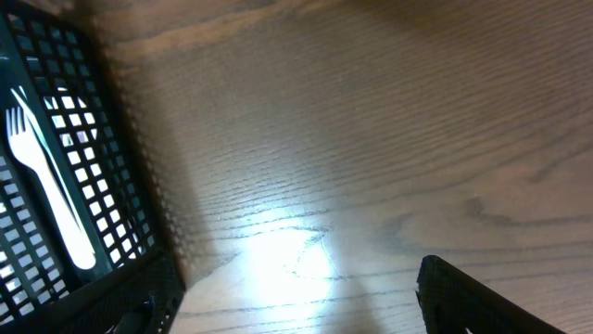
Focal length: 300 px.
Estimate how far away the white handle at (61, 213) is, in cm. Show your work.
Real size: about 10.2 cm
Edges: (39, 169), (89, 268)
Size in pixels = sqrt((89 - 39)^2 + (268 - 169)^2) = 111 px
Distance = focal length * real size / size in pixels = 300 * 10.2 / 111 = 27.6 cm
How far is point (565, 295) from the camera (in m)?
0.27
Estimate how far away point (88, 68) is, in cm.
23.3
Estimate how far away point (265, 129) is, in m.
0.25
